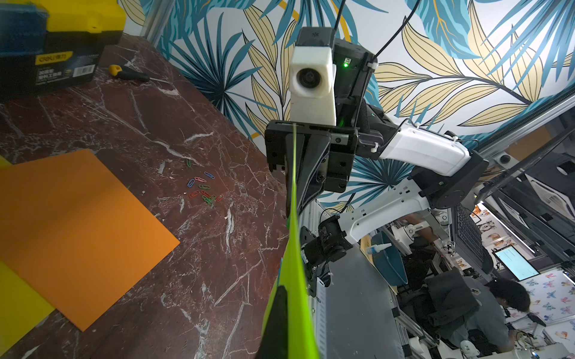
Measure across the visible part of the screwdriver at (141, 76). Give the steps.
True size ≈ 15.6 cm
Edges: (108, 69), (169, 83)
Apparent size = √((169 - 108)² + (83 - 69)²) = 63 px
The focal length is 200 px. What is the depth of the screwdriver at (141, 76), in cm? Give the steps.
Depth = focal length × true size / apparent size = 200 × 15.6 / 63 = 49.5 cm
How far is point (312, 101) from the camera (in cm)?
19.2
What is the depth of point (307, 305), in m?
0.075
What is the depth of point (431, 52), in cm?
57.8
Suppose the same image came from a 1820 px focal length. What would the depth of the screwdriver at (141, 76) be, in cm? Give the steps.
Depth = focal length × true size / apparent size = 1820 × 15.6 / 63 = 450.7 cm
